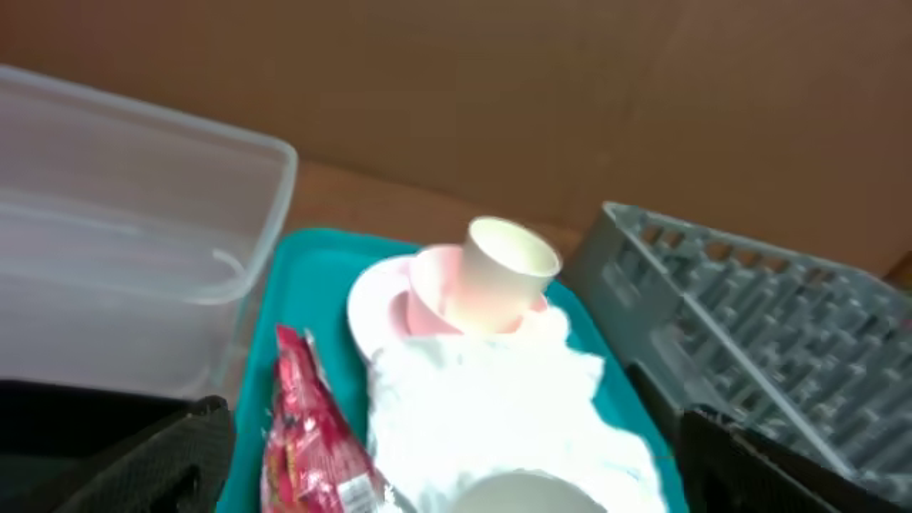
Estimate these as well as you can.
What is the lateral distance, with direction, from the gripper tips to the wrapper at (309, 426)? No need to be exact. Tell me briefly.
Answer:
Something like 8 cm left.
Find the distance between the wrapper at (309, 426) and the camera. No need to be exact. Tell me briefly.
Answer:
Looks like 25 cm.
Should the arm shift up or down, in the image from its camera, to be aimed at the wrapper at (309, 426)? Tell me briefly.
Answer:
Down, in the image.
